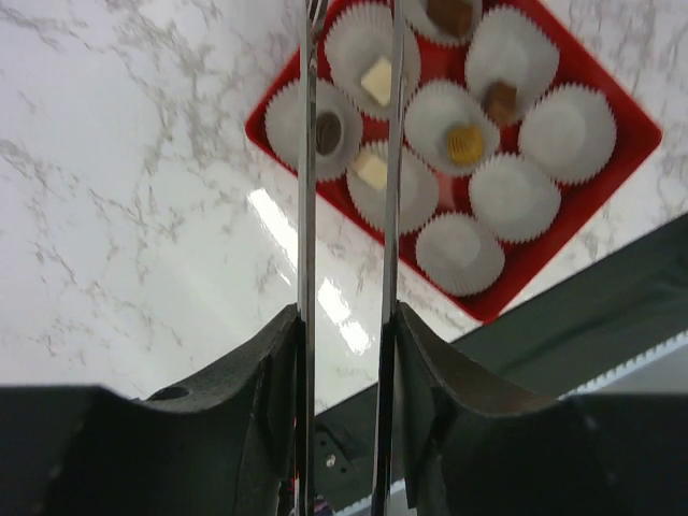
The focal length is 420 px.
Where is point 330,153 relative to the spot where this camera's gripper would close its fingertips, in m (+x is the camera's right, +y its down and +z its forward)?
(-0.015, -0.107, 0.199)

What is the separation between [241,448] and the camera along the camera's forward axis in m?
0.07

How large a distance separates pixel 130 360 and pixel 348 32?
0.36 meters

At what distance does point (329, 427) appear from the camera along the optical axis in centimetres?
44.1

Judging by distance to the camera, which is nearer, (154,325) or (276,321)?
(276,321)

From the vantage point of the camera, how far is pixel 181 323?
0.41 meters

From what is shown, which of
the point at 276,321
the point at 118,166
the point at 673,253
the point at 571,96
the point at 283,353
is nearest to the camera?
the point at 283,353

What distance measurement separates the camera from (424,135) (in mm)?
341

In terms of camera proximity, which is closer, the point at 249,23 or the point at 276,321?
the point at 276,321

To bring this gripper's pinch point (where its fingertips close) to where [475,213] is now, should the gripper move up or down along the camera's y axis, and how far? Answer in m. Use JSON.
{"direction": "up", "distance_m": 0.057}

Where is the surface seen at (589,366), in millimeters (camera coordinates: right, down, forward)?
(243, 108, 425)

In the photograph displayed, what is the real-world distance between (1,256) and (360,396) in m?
0.36

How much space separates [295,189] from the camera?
373 millimetres

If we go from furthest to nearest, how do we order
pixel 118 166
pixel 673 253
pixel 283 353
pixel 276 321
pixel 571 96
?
pixel 673 253 > pixel 118 166 > pixel 571 96 > pixel 276 321 > pixel 283 353

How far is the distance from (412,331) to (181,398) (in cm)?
6.4

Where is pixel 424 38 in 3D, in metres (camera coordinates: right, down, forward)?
(0.057, -0.172, 0.324)

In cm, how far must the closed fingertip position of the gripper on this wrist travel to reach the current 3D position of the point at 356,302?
25.6

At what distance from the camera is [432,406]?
80 millimetres

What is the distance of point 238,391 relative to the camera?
0.236 ft

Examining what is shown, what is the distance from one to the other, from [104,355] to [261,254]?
19.0cm

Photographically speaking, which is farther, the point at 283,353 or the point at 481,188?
the point at 481,188

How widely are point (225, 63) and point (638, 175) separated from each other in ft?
1.23

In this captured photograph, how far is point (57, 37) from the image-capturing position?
335mm

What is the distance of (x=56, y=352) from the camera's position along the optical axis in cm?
41.0

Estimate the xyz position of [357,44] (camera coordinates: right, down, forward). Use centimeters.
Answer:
(0.5, -16.8, 32.6)

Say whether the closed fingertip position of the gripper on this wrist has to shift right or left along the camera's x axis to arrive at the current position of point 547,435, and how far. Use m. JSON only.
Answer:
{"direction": "right", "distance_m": 0.021}

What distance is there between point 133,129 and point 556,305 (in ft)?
1.37
